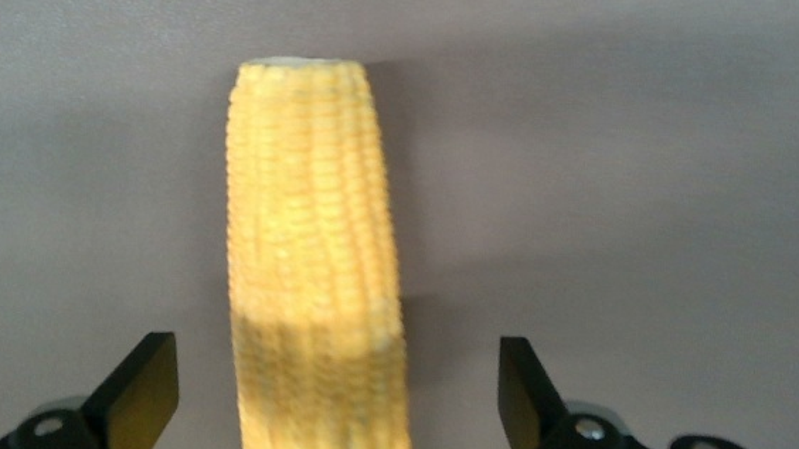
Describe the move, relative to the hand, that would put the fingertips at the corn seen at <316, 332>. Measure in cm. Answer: left 0.5 / up 1.8 / back 2.8
